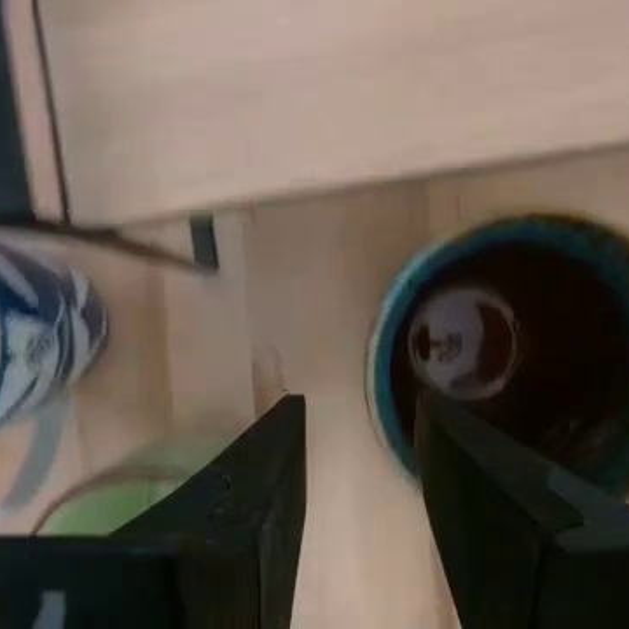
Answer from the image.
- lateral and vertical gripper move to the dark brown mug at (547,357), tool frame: Right: 9 cm, then down: 5 cm.
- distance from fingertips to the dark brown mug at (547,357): 17 cm.
